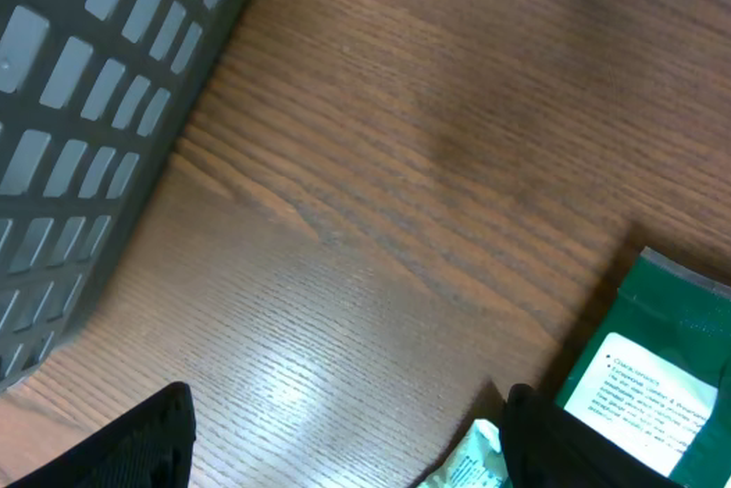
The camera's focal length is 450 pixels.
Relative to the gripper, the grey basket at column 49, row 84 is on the left.
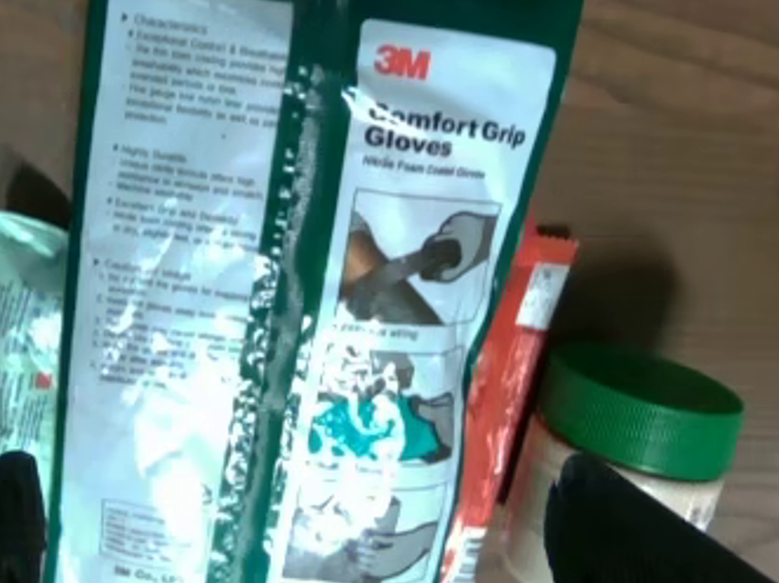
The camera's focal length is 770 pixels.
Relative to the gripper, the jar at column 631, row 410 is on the right.
